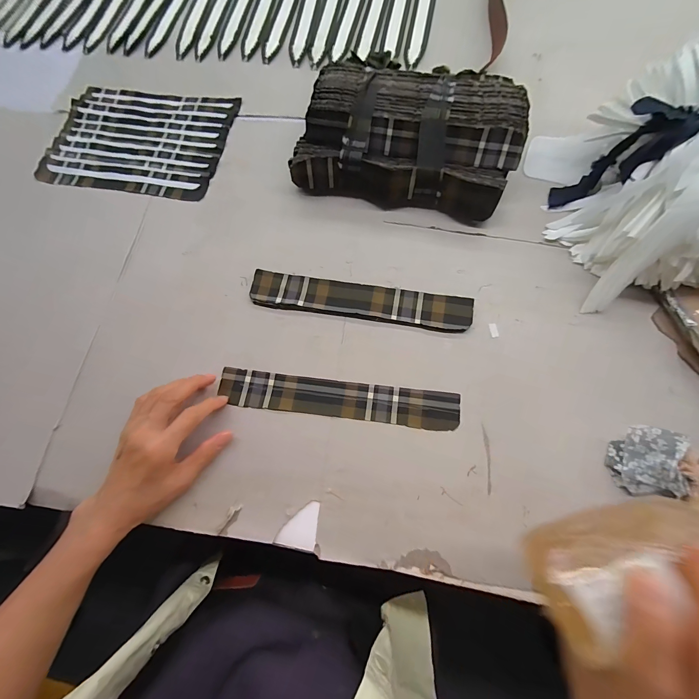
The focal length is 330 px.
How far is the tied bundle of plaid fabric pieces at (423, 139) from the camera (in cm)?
43.2
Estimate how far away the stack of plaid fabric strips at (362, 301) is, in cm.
39.3
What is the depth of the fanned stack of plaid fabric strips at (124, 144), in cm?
49.7
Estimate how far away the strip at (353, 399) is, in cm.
36.3
